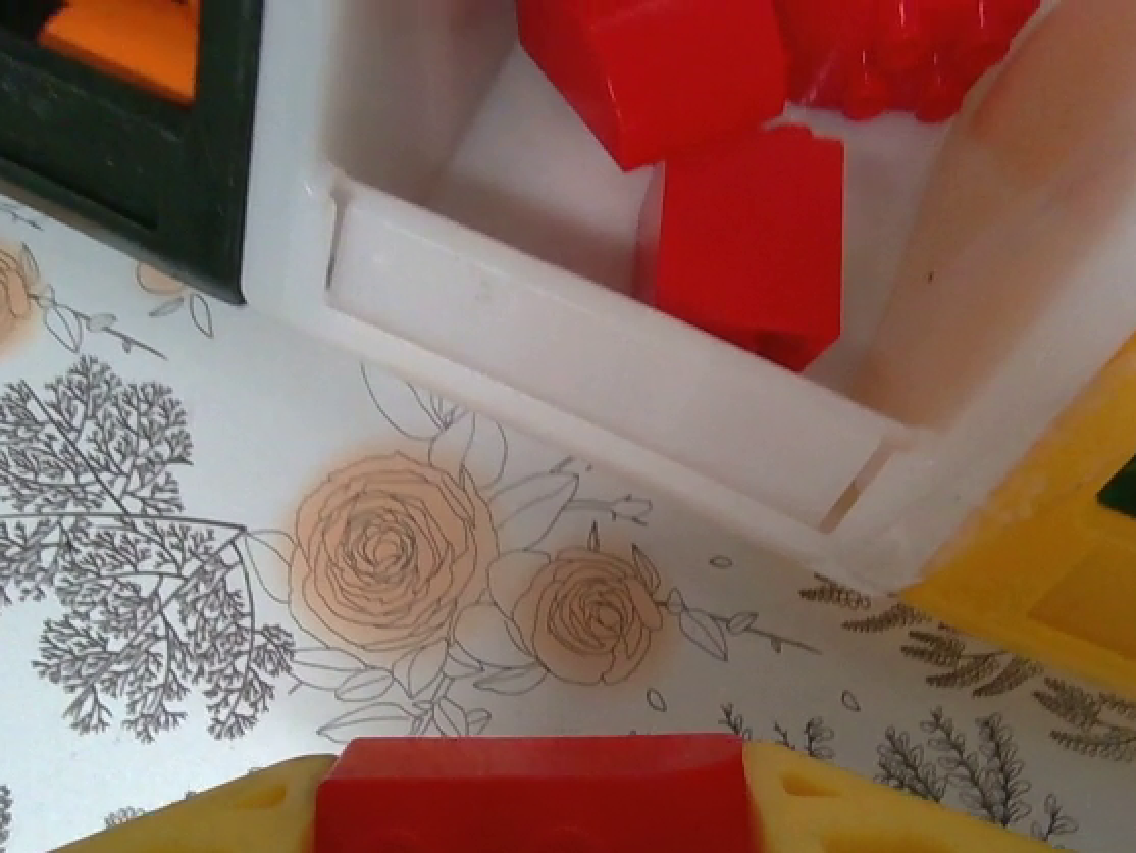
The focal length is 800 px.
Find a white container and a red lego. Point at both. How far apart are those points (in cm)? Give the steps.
White container: at (443, 223), depth ≈ 12.3 cm
Red lego: at (665, 76), depth ≈ 13.4 cm
Offset in the image plane ≈ 4.7 cm
Depth offset = 13.4 - 12.3 = 1.1 cm
Straight-line distance = √(offset in the image plane² + depth offset²) = √(4.7² + 1.1²) = 4.8 cm
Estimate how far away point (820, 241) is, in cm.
13.5
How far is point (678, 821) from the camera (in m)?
0.080
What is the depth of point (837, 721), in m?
0.152
